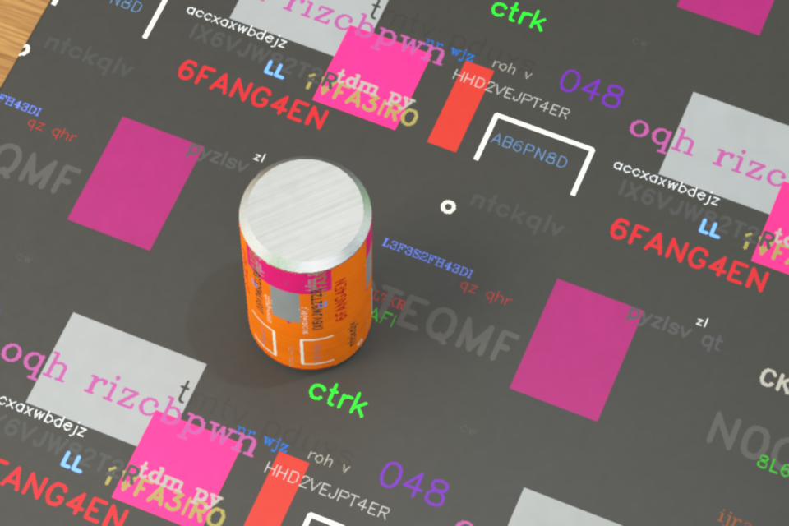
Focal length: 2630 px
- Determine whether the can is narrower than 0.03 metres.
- No
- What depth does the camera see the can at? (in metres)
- 1.29 metres
